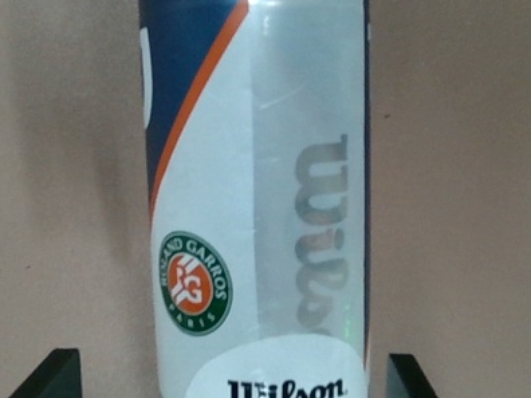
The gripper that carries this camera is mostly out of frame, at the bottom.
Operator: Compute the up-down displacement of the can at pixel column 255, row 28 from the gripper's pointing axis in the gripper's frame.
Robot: 10.6 centimetres up
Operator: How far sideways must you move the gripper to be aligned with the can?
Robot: 0.7 centimetres right
